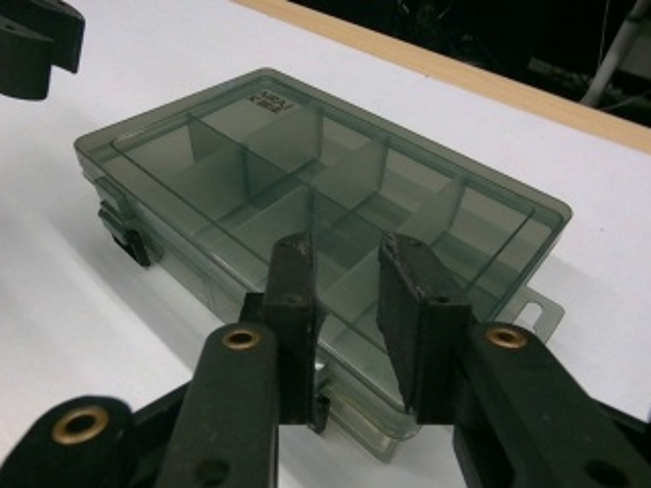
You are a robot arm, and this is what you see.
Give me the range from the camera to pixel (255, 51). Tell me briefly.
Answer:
The depth is 40.8 cm.
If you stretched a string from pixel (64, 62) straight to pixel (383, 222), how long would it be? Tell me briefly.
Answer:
Just about 17.0 cm.
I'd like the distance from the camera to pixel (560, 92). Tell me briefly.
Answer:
Pixel (560, 92) sits about 172.0 cm away.
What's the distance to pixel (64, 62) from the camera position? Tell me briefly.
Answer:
I'd estimate 17.2 cm.
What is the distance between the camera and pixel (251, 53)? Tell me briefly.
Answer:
Roughly 40.3 cm from the viewpoint.
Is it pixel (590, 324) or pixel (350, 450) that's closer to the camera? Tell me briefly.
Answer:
I'd say pixel (350, 450).
